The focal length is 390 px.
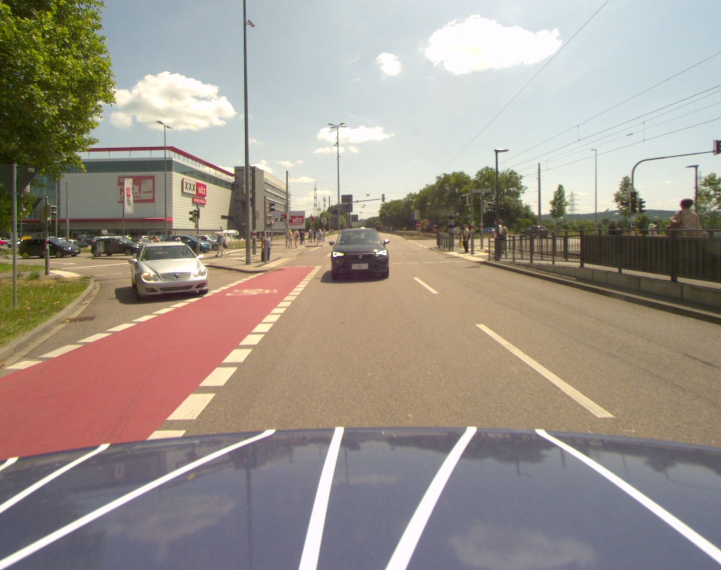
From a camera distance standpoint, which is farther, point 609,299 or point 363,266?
point 363,266

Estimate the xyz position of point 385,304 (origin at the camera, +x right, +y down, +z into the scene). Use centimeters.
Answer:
(54, 41, 896)

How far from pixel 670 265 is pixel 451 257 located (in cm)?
1338

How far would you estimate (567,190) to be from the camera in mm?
63420

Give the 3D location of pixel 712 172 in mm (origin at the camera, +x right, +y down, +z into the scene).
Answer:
(35900, -11599, 40778)

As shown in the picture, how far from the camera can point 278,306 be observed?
353 inches

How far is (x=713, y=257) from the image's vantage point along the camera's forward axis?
6663 mm

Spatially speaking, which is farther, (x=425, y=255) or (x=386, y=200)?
(x=386, y=200)

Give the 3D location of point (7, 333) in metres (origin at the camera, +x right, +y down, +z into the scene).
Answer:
(-5.90, 0.79, 6.38)

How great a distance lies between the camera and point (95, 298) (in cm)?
1083

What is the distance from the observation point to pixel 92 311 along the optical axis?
893 centimetres

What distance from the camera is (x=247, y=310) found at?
8.59 m

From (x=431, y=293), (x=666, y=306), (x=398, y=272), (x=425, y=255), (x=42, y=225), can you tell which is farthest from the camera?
(x=425, y=255)

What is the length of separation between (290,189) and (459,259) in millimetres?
51702

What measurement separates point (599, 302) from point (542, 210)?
217ft

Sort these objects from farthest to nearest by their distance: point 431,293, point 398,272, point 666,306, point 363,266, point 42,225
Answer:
point 42,225 → point 398,272 → point 363,266 → point 431,293 → point 666,306

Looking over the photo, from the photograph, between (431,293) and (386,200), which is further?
(386,200)

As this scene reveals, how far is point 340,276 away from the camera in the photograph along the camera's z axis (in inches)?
512

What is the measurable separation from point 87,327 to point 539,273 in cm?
1177

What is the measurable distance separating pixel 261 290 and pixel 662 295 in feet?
30.7

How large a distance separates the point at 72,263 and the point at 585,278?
2943 centimetres

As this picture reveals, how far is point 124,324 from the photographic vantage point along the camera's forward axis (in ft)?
24.6

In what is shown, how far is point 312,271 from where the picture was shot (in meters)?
16.3
